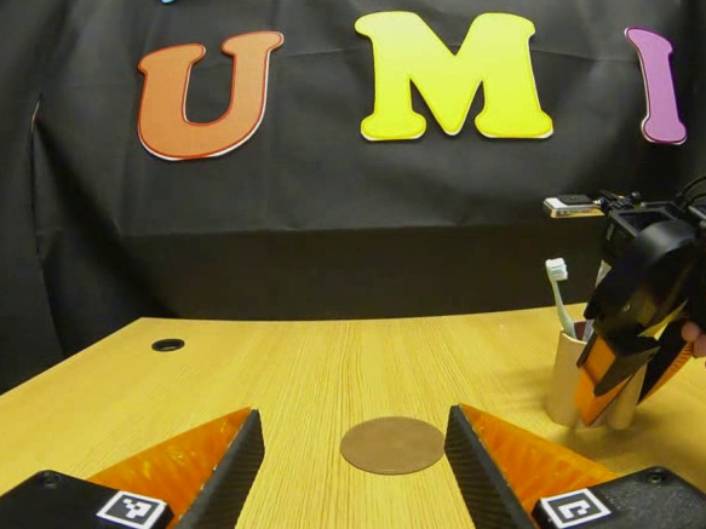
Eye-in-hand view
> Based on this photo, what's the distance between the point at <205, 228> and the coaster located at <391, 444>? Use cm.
approx. 49.3 centimeters
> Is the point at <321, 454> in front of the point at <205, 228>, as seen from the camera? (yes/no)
yes
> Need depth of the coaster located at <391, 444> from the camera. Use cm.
approx. 28.4 centimeters
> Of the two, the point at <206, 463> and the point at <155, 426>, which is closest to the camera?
the point at <206, 463>
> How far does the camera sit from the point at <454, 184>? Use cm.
approx. 60.4 centimeters
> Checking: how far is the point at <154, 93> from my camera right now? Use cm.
approx. 58.6 centimeters
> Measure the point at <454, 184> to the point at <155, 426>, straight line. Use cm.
approx. 56.4 centimeters
